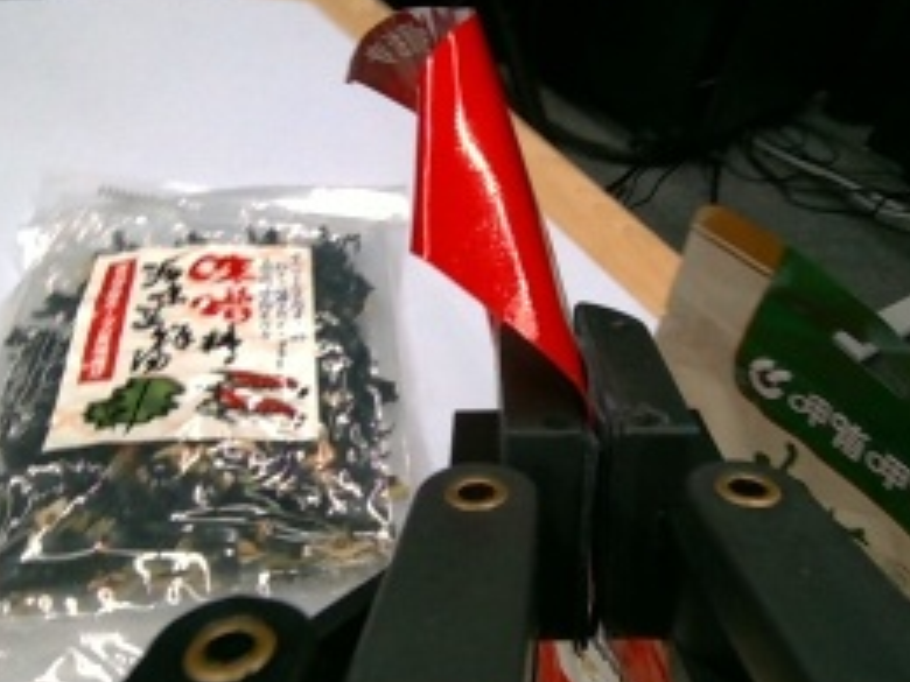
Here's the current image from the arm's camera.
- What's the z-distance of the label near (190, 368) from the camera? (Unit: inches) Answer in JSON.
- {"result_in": 12.4}
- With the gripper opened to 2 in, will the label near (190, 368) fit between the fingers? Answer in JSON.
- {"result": false}
